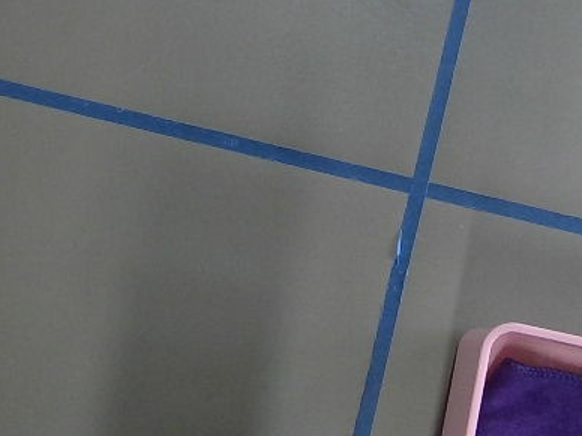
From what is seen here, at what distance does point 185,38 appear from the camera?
0.440 meters

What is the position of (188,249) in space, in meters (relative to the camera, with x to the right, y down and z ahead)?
(-0.062, 0.019, 0.429)

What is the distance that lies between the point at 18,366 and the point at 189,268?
0.372 feet

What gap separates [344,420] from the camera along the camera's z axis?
1.365 ft

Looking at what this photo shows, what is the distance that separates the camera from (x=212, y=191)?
16.98 inches

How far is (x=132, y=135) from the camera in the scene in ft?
1.434

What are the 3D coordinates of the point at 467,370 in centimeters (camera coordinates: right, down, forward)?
(9.0, 7.8, 35.2)

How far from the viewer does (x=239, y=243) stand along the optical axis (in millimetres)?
428

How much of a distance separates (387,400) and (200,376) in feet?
0.368

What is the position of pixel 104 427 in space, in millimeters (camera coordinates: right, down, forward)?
(-108, 122, 423)

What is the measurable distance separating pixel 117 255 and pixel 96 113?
0.089 metres

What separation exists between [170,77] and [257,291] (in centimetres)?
14.4

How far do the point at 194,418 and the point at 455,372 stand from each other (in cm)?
15.5

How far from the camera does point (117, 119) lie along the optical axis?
43.9cm

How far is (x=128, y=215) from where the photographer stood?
433 mm

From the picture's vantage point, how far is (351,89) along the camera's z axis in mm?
431

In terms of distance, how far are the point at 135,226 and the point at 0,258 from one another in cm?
8.2

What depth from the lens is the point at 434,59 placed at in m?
0.430
